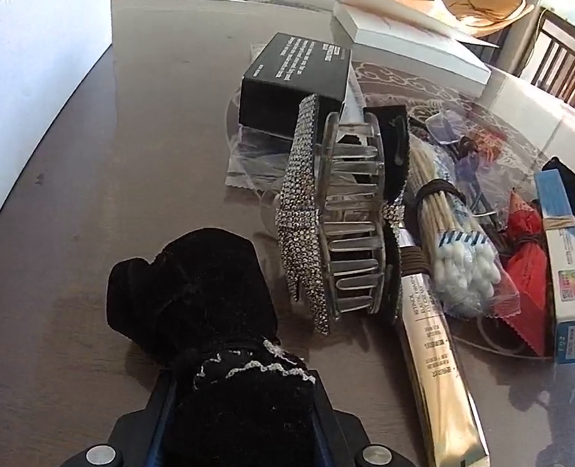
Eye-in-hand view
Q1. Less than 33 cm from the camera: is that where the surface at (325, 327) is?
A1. yep

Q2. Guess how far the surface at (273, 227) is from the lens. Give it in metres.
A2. around 0.182 m

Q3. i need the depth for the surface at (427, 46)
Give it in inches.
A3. around 16.9 in

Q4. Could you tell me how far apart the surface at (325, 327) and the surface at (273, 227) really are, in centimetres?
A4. around 5.9 cm

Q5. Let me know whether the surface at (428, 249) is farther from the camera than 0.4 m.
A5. nope

